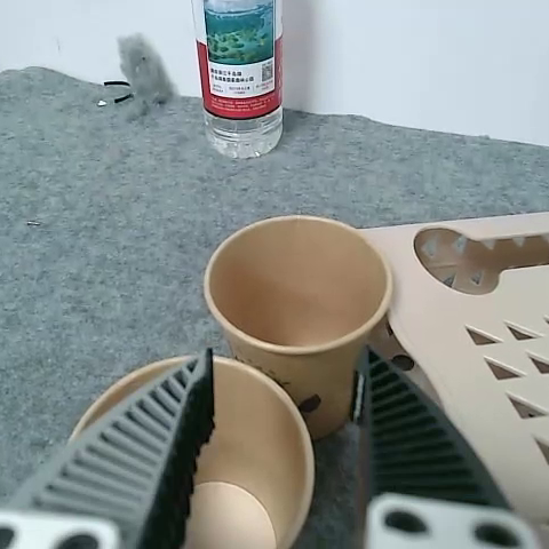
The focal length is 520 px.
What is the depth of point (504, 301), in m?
0.19
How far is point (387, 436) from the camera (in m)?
0.09
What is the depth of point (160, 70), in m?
0.44
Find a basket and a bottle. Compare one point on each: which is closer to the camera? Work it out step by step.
Basket: at (530, 379), depth ≈ 16.0 cm
Bottle: at (241, 80), depth ≈ 34.5 cm
Depths: 16.0 < 34.5
Closer: basket
